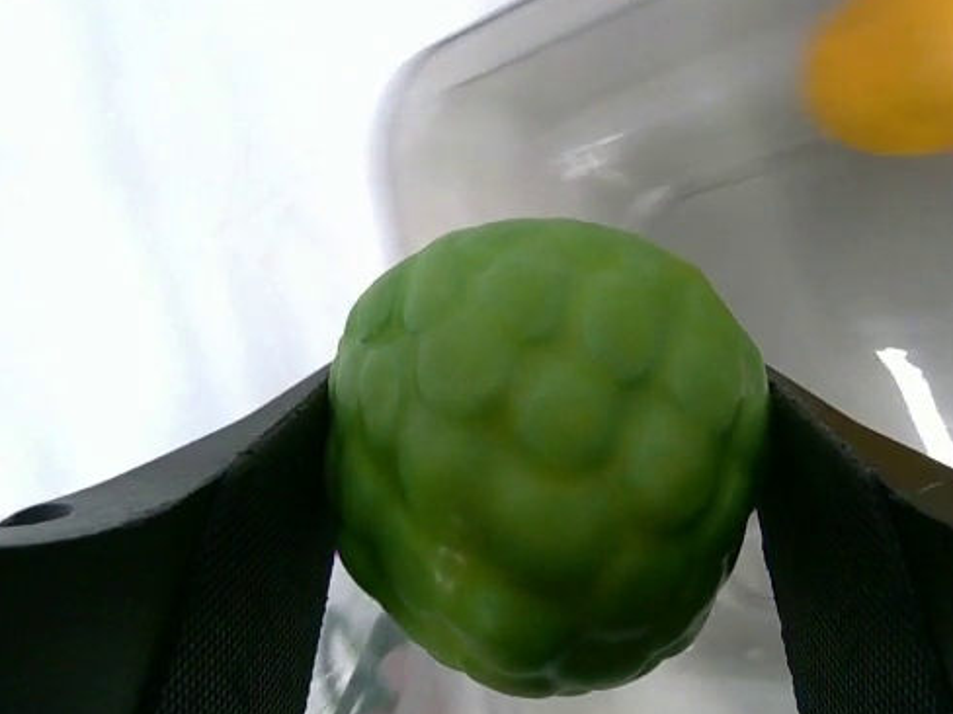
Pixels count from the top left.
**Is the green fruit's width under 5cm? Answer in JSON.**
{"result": false}

